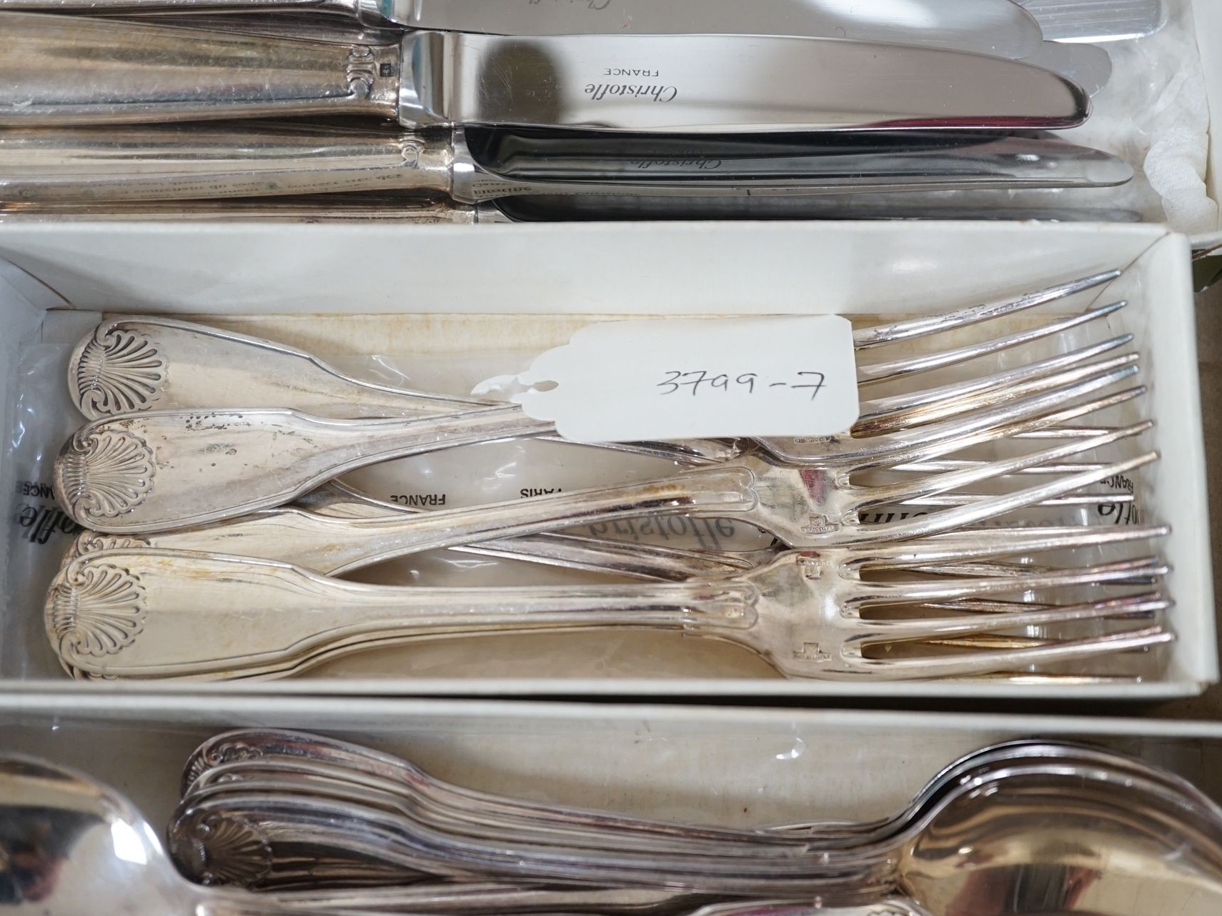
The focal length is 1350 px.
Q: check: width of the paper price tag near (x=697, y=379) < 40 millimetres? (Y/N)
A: Y.
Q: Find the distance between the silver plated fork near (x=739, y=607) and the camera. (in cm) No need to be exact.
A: 24 centimetres.
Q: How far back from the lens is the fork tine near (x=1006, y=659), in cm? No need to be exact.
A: 24 centimetres.
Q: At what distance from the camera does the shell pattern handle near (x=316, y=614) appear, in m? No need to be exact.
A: 0.24 metres.
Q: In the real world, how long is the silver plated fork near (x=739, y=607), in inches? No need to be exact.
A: 8 inches.
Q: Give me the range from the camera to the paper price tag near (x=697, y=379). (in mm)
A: 246 millimetres.
